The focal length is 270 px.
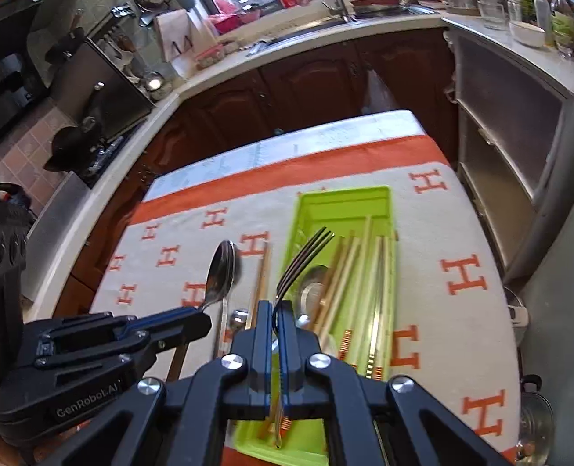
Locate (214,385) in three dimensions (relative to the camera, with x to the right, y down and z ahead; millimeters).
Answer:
(-20, 44, 66)

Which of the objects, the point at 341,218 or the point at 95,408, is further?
the point at 341,218

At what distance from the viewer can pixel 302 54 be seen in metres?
0.806

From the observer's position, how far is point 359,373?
0.739 ft

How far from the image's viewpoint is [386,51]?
2.477 feet

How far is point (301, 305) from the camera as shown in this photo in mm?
288

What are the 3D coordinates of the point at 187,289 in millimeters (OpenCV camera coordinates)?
(-149, 85, 378)

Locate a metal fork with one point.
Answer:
(298, 260)

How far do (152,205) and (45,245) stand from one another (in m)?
0.304

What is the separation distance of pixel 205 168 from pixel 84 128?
1.632 ft

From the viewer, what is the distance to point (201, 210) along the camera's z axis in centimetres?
49.1

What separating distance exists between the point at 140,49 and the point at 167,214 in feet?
3.215

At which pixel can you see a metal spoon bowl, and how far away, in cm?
[313,286], 29.5 cm

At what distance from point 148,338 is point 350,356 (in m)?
0.190

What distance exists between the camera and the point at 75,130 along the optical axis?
62.3 centimetres

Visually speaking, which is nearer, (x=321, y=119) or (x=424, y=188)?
(x=424, y=188)

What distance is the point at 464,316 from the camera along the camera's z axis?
0.719 ft

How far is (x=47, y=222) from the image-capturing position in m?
0.460
